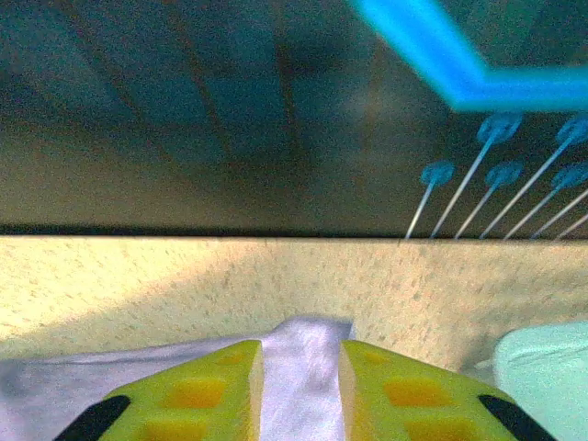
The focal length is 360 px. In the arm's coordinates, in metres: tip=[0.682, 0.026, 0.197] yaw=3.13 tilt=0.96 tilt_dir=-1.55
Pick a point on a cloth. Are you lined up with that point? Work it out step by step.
Cloth: at (43, 392)
Where the gripper would land if lowered straight down: (313, 396)
Offset right in the image ≈ -0.189 m
Offset up in the image ≈ 0.004 m
Image right, in the arm's axes = (cos(yaw), sin(yaw)) = (cos(3.13), sin(3.13)) = (-1.000, 0.012)
Image up, in the arm's axes = (-sin(yaw), cos(yaw)) = (-0.012, -1.000)
Move = offset right * image right + offset up * image up = -0.189 * (-1.000, 0.012) + 0.004 * (-0.012, -1.000) = (0.189, -0.006) m
Goal = tip + move = (0.682, 0.026) + (0.189, -0.006) = (0.871, 0.020) m
Length of the move = sqrt(0.189^2 + (-0.006)^2) = 0.189 m
Lined up (within 0.02 m)? 0.189 >= 0.02, so no
